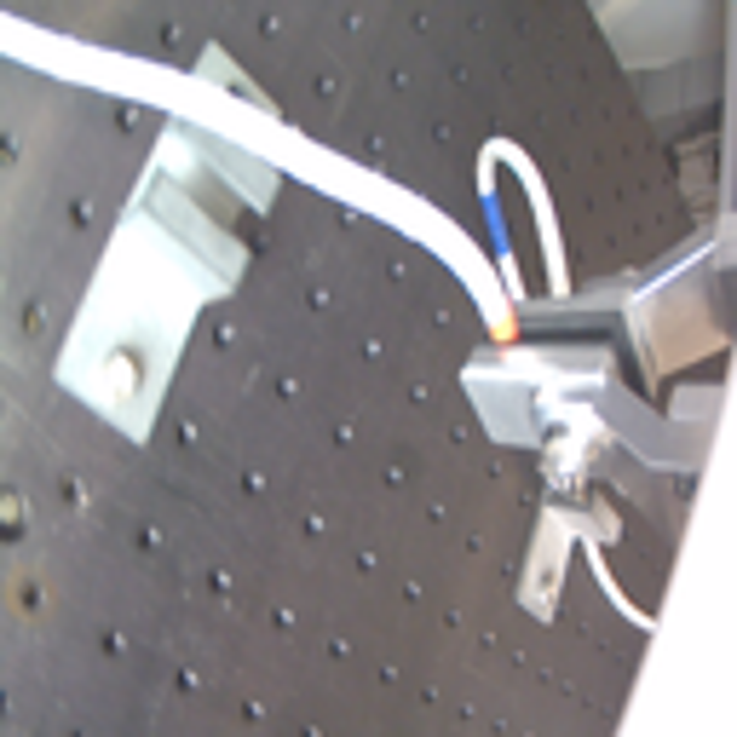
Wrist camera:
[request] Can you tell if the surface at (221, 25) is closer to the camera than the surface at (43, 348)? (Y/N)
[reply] N
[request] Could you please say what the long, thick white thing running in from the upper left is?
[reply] It appears to be a white cable or tube.
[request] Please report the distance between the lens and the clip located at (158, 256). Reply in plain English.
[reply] The camera depth at the clip located at (158, 256) is 0.159 m.
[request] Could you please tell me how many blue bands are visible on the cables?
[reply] One blue band.
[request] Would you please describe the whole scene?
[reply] A dark metal board covered in a grid of small holes fills most of the view, with silvery metal brackets on it. White cables run across the scene, and a metal assembly sits on the right. A bright, pale shape fills the lower right edge.
